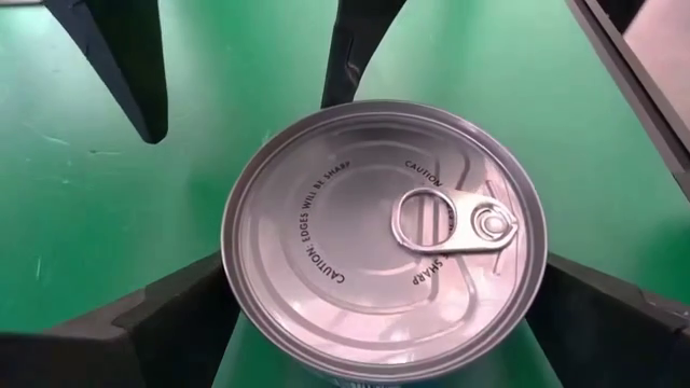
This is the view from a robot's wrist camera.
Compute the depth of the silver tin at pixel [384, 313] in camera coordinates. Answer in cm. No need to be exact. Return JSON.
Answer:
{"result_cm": 7}
